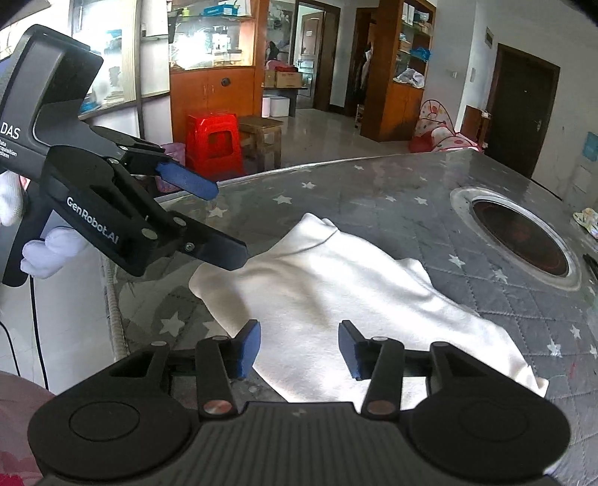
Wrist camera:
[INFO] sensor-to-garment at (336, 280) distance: 8.6 inches
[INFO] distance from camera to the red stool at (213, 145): 64.3 inches
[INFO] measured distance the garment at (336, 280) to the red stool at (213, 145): 67.0 inches
